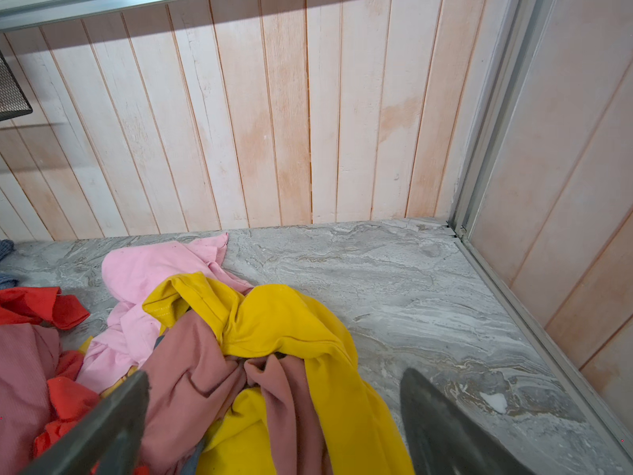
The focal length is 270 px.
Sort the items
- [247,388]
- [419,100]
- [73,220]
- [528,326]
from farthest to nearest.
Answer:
[73,220], [419,100], [528,326], [247,388]

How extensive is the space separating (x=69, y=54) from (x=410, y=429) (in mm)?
627

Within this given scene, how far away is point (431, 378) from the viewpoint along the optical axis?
0.312 meters

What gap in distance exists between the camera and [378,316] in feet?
1.223

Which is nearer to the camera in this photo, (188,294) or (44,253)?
(188,294)

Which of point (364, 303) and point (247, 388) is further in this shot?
point (364, 303)

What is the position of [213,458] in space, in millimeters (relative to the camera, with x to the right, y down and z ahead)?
(-92, 184, 226)

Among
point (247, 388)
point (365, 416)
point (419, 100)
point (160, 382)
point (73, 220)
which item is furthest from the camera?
point (73, 220)

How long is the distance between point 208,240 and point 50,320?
258 mm

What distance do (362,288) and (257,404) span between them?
0.227 meters

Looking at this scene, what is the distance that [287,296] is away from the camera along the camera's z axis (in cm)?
27.6

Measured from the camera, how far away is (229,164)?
49.0 cm

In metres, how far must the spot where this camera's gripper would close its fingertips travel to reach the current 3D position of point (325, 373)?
0.143

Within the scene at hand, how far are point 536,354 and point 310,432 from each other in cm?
27.9

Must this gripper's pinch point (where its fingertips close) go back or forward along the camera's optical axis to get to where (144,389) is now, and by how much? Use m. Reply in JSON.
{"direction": "back", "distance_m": 0.019}

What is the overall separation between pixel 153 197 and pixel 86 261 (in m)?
0.175

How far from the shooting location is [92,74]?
393 mm

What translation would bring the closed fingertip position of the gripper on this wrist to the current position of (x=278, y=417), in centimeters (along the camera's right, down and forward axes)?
(-1.3, 7.7, 10.5)

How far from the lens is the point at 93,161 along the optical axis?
0.465 meters

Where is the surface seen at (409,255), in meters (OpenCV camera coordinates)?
(0.147, 0.027, 0.466)

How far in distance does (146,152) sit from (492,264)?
2.170 ft

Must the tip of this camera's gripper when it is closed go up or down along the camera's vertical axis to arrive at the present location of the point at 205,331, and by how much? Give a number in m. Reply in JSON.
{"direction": "down", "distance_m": 0.041}

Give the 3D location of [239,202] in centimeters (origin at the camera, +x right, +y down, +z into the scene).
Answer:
(-16.5, -6.8, 53.2)

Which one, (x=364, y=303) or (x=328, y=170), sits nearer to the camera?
(x=364, y=303)

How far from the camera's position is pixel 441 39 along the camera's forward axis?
41.7 centimetres

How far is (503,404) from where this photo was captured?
0.296 m

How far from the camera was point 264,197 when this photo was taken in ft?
1.738
